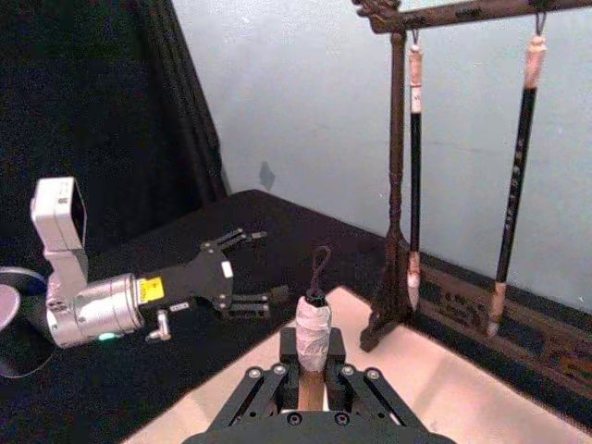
> In this image, which is closer: the white end cap seen at <314, 331> or the spot at pixel <257, 225>?
The white end cap seen at <314, 331>
> Is the spot at pixel <230, 137> more in the foreground than the spot at pixel <45, 244>?
Nope
> For this image, determine the depth of the spot at pixel <562, 325>. Use millimeters.
285 mm
> Looking at this photo, what's the depth of the spot at pixel <324, 47>? Use millimeters.
558 mm
